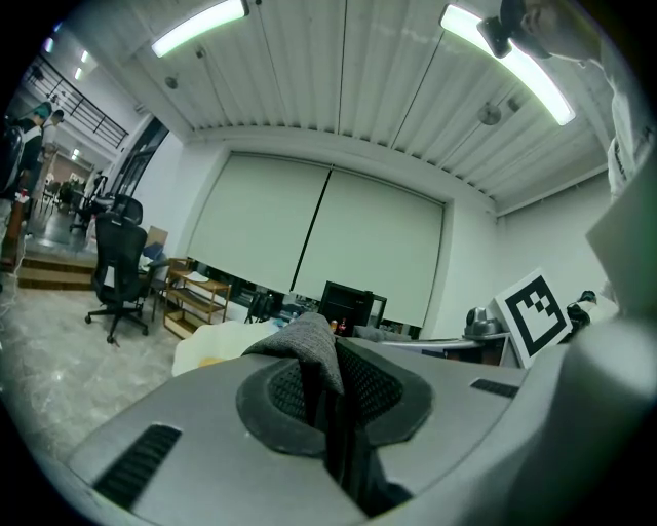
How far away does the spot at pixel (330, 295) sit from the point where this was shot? The depth is 1.27 m.
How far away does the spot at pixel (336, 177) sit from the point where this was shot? The depth is 1.92 m.
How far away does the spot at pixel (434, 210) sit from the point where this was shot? The depth is 1.89 m.
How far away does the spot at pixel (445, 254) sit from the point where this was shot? The depth is 1.71 m.
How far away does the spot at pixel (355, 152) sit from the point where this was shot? The depth is 1.69 m.
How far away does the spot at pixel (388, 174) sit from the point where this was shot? The depth is 1.80 m.
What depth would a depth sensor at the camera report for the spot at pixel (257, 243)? It's roughly 1.81 m from the lens.
